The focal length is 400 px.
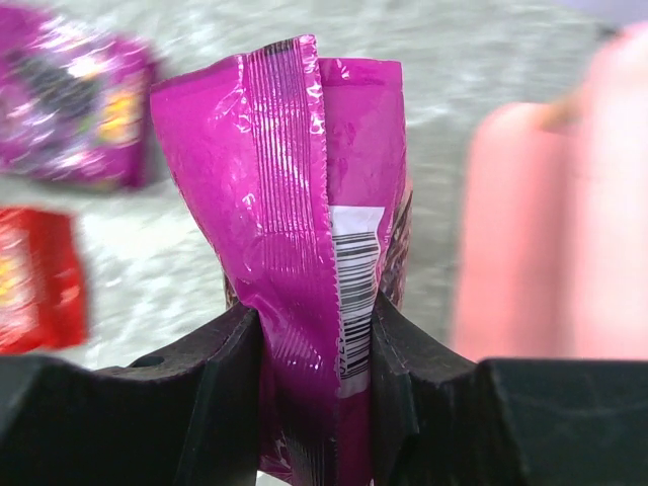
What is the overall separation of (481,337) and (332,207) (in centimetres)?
41.1

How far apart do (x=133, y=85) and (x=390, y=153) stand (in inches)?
13.68

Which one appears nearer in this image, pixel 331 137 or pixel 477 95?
pixel 331 137

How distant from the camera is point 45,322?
13.51 inches

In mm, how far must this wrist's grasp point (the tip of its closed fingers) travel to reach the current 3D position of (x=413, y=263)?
339

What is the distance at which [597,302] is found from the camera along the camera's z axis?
11.61 inches

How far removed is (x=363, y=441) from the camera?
110 millimetres

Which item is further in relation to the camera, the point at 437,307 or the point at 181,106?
the point at 437,307

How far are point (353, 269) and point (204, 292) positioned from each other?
34.8 centimetres

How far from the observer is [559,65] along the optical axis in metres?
0.553

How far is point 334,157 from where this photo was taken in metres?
0.098

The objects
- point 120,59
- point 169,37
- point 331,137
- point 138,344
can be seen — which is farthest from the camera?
point 169,37

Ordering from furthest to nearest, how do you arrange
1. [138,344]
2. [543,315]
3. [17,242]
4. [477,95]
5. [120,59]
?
1. [477,95]
2. [543,315]
3. [138,344]
4. [120,59]
5. [17,242]

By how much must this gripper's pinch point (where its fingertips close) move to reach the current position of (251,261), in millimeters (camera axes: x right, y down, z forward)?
(-16, -13, -43)

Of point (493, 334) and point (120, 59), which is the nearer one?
point (120, 59)

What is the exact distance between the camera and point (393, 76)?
107 mm

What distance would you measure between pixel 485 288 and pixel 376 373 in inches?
15.87

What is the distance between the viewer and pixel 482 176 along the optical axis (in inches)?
18.66

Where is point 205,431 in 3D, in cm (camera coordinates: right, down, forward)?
(-2.2, 3.2, 6.7)

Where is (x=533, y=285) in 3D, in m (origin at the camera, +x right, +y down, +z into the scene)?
(0.240, 0.053, 0.472)

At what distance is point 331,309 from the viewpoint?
0.100 meters

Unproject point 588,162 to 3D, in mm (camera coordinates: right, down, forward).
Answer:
(200, -61, 308)

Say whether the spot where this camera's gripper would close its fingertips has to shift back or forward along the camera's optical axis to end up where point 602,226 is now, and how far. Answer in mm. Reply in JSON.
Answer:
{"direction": "forward", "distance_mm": 153}

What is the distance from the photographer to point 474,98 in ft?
1.690

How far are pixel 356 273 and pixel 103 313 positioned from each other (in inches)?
14.93

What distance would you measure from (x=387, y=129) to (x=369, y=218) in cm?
2.5

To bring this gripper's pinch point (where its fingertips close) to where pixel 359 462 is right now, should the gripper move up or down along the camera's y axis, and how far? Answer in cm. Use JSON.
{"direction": "down", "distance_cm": 4.4}
